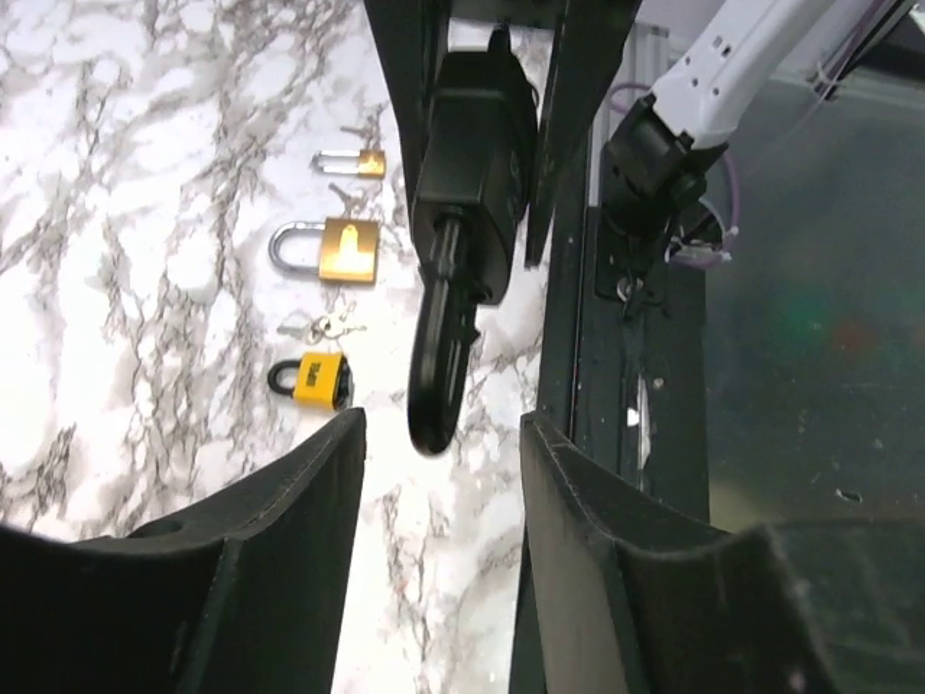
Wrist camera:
width check, the black-and-yellow lock seen at (323, 375) vs 9 centimeters: is it wider
(yes/no)
No
So how long's the black-and-yellow lock seen at (323, 375)?
7.2 centimeters
What is the distance between the camera and the black-and-yellow lock seen at (323, 375)?
46.6 centimeters
